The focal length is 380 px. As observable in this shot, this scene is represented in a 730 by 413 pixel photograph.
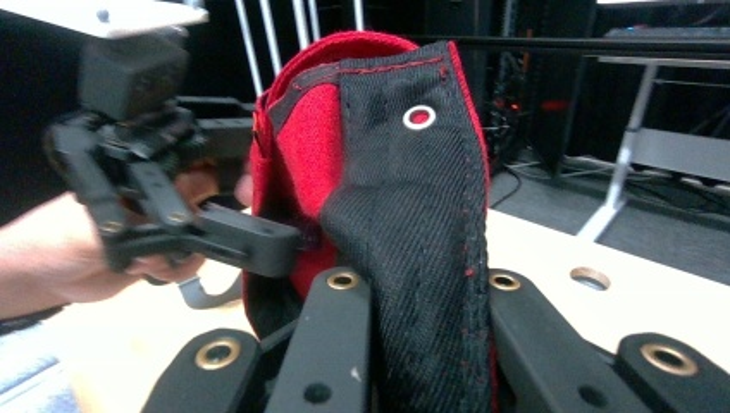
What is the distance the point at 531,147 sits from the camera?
210.1 cm

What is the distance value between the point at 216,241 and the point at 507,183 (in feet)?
6.588

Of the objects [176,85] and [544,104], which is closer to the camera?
[176,85]

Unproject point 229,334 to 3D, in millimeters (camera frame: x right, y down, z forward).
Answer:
(-23, 22, 63)

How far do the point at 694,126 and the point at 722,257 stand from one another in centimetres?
57.3

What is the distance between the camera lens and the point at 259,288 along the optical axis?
0.161 metres

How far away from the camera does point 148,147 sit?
0.182 metres

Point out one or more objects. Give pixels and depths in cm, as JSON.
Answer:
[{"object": "cap", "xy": [405, 172], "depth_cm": 8.6}]

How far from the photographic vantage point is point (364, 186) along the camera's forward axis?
0.089 meters

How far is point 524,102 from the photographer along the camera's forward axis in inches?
78.56

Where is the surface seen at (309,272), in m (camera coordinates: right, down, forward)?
(-0.023, 0.027, 0.153)

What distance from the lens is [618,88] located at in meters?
1.832

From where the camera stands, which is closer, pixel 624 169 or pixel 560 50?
pixel 560 50

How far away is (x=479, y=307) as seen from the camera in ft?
0.231

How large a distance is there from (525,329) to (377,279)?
1.11 inches

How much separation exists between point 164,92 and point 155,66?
20mm

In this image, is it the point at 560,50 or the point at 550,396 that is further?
the point at 560,50

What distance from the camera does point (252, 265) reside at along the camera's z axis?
14.3 cm
